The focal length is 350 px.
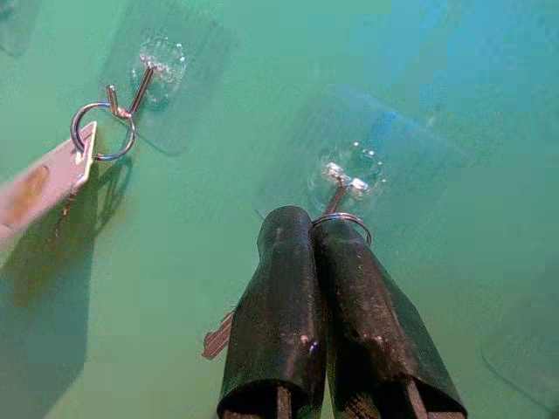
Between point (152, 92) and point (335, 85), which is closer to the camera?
point (335, 85)

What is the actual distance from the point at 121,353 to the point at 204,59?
0.141 m

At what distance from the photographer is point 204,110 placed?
0.484 ft

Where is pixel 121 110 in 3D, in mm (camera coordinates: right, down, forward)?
(-72, -44, 161)

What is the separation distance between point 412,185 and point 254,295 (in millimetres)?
77

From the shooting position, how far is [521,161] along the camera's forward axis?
10.9cm

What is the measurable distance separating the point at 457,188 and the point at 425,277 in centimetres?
3.2

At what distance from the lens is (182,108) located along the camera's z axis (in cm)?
15.2

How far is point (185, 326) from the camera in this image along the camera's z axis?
0.155 metres

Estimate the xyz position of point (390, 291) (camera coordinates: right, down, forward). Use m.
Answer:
(0.021, 0.016, 0.066)

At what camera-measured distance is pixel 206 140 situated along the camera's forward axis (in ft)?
0.485

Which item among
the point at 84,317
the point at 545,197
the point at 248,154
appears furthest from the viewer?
the point at 84,317

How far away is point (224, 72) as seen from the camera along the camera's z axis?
5.64 inches

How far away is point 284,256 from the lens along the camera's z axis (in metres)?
0.072

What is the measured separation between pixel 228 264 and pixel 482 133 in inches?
4.11

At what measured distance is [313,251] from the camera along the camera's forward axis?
79 millimetres

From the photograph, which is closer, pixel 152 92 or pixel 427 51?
pixel 427 51

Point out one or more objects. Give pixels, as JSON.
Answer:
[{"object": "key ring", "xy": [347, 218]}]
